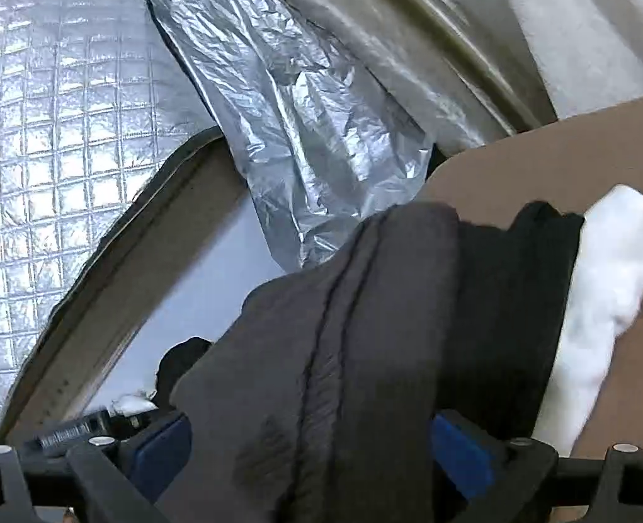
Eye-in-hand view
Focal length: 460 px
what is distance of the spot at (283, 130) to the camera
I'd estimate 947 millimetres.
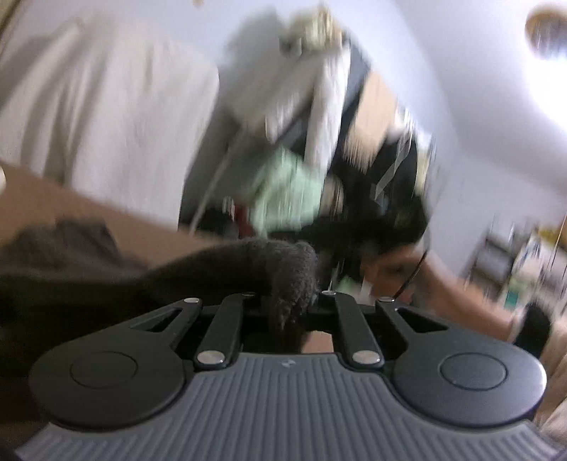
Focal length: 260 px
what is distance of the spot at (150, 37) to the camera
I'd estimate 650 millimetres.
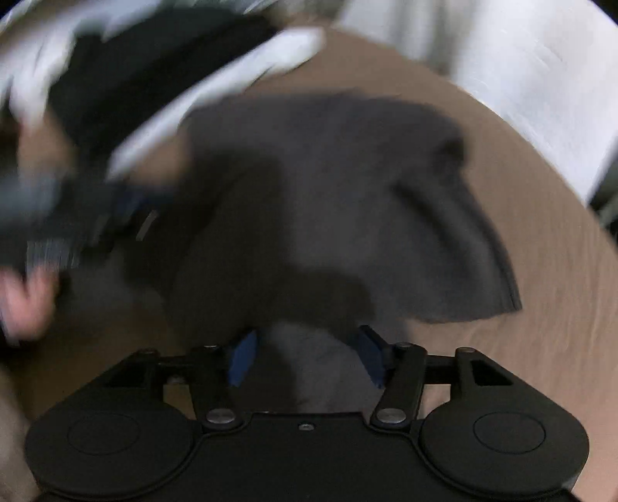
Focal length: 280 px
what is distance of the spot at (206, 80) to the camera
I'd estimate 287 millimetres.
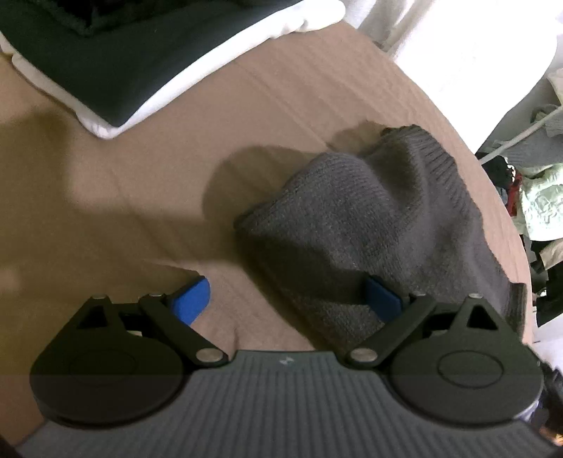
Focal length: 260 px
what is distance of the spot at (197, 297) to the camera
I'd estimate 119 millimetres.
